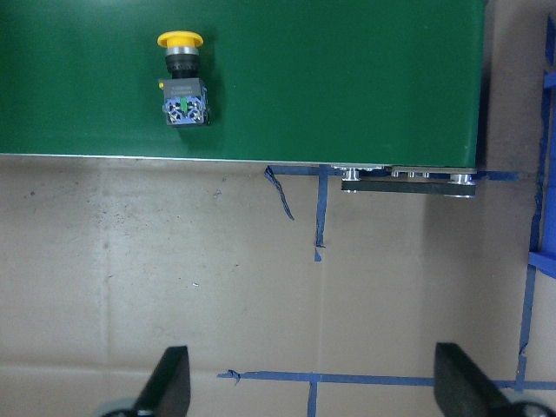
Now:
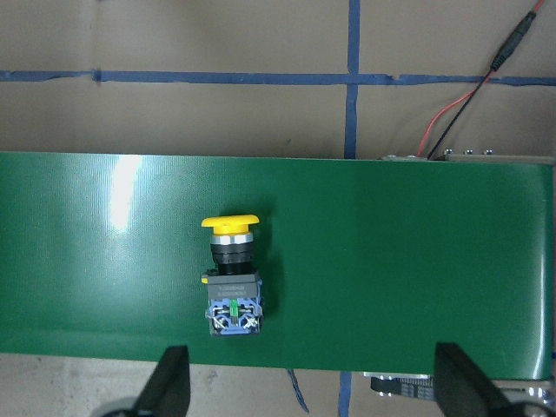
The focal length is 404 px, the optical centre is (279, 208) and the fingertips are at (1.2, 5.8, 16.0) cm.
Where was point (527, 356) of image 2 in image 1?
[457, 147]
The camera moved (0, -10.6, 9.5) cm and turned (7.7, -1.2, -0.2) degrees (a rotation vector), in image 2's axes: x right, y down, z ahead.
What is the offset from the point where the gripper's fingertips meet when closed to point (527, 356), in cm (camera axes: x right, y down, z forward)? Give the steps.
In image 1: (457, 147)
Lens distortion: small
Corrected for the turn = (457, 147) rotated by (-7.7, 1.2, 0.2) degrees = (465, 202)
Shift in y = 202 - 356 = -154 px
Pixels from centre = 202 - 208 = -6 px
Depth = (focal length · move down - pixels from centre · move ahead) / shift = (404 · (-10.6) - (-6) · 9.5) / (-154) = (-4282.4 - (-57)) / (-154) = -4225.4 / (-154) = 27.4 cm
Right of the camera = (x - centre x) · depth / focal length = (527 - 279) · 27.4 / 404 = 16.8 cm
Down from the camera = (y - centre y) · depth / focal length = (356 - 208) · 27.4 / 404 = 10.0 cm
From the fingertips = (right, down, depth) - fingertips = (16.8, 10.0, 27.4) - (1.2, 5.8, 16.0) = (15.6, 4.2, 11.4) cm
Between the fingers? no
